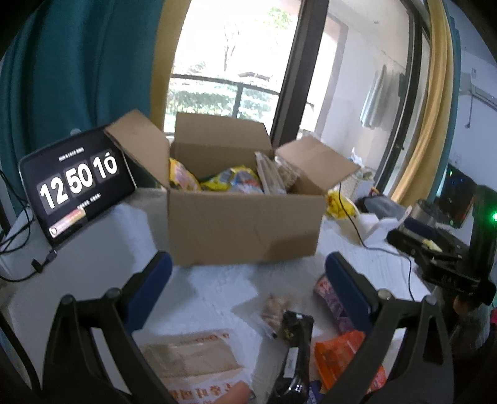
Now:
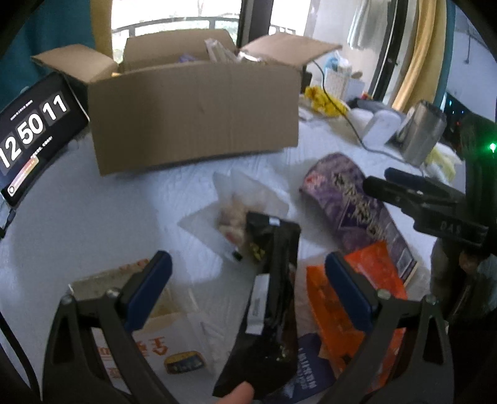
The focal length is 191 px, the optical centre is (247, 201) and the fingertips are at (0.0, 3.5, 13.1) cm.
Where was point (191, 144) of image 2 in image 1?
[243, 256]
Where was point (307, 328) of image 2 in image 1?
[314, 377]
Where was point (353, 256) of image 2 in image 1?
[345, 336]
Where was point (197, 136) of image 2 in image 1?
[249, 251]
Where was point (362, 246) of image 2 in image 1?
[351, 330]
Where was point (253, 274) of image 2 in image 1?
[286, 347]
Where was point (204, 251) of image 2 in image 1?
[250, 330]
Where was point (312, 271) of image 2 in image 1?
[319, 345]
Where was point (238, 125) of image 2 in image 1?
[278, 244]
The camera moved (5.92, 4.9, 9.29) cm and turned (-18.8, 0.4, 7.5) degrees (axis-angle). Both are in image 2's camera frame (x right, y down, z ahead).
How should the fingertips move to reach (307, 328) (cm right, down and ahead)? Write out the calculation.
Match in image 1: (314, 377)
Lens distortion: too large to triangulate
Depth by eye: about 12.7 cm
Right of the camera: about 5.0 cm
Down from the camera: about 10.5 cm
From the fingertips = (right, down, depth) - fingertips = (5.0, 10.5, 12.7) - (0.0, 3.5, 13.1) = (5.0, 7.0, -0.4) cm
Would the fingertips close on that exact spot? no
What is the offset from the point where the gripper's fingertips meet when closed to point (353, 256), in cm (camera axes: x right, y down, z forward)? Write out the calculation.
Match in image 1: (345, 336)
Lens distortion: too large to triangulate
Depth by eye: about 14.7 cm
Right of the camera: about 9.5 cm
Down from the camera: about 4.9 cm
From the fingertips = (right, down, depth) - fingertips = (9.5, 4.9, 14.7) - (0.0, 3.5, 13.1) = (9.5, 1.4, 1.6) cm
Would the fingertips close on that exact spot? no
